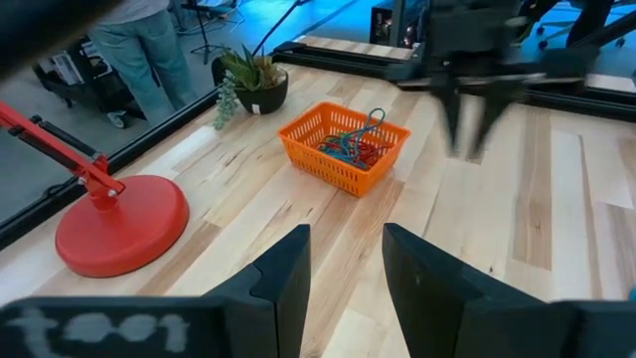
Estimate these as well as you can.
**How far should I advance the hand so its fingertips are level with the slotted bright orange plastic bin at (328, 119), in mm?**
421

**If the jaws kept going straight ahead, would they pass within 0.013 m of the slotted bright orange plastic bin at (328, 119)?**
No.

